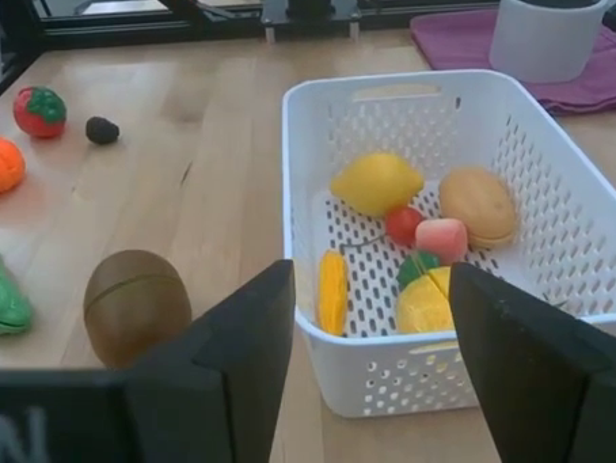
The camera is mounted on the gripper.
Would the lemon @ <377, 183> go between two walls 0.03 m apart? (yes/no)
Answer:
no
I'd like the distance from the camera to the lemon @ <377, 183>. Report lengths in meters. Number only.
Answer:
0.293
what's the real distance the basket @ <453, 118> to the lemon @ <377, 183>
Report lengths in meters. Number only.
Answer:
0.074
